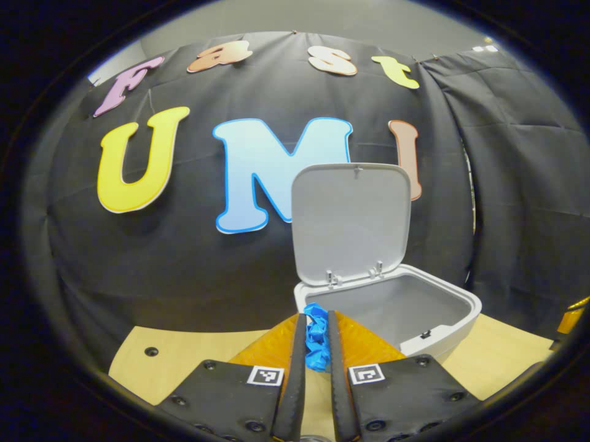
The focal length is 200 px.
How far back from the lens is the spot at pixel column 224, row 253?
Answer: 0.481 m.
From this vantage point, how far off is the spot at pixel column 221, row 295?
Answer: 0.481 m.
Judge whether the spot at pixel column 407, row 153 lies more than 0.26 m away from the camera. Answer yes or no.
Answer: Yes.
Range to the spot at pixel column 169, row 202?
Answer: 0.441 m.
